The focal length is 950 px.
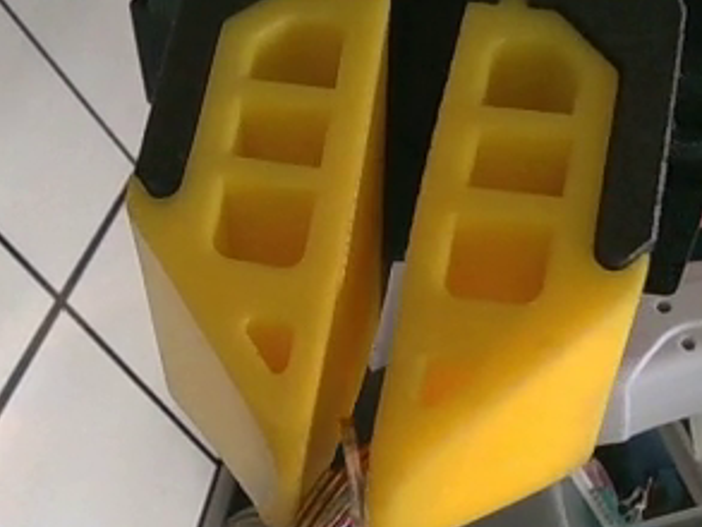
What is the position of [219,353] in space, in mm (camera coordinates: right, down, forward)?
(-14, 10, 99)

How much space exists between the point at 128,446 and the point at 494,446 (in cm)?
28.5

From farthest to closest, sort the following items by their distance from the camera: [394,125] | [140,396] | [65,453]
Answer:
[140,396], [65,453], [394,125]

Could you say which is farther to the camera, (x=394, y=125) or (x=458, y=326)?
(x=394, y=125)

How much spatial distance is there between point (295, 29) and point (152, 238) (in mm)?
33

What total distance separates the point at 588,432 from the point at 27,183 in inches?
12.17

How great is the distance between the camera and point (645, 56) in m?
0.114

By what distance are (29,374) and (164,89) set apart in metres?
0.243

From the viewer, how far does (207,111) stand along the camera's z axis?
0.113 metres

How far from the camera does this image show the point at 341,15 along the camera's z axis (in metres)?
0.119

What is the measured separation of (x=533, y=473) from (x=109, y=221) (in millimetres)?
328

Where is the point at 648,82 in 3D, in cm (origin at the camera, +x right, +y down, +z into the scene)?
(3.4, -2.1, 11.2)

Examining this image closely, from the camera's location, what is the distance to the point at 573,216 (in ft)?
0.340

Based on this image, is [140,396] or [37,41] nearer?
[140,396]

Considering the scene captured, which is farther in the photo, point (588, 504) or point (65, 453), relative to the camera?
point (588, 504)

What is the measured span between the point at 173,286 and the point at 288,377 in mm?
17

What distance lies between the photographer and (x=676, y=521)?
73.2cm

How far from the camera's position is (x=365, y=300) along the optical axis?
0.116 meters

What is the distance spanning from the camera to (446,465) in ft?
0.317

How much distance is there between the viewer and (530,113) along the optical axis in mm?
111

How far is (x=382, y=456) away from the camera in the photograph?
94 millimetres

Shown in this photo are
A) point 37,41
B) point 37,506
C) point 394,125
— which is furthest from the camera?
point 37,41

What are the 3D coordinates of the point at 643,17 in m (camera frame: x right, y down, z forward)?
(0.035, -0.029, 0.117)
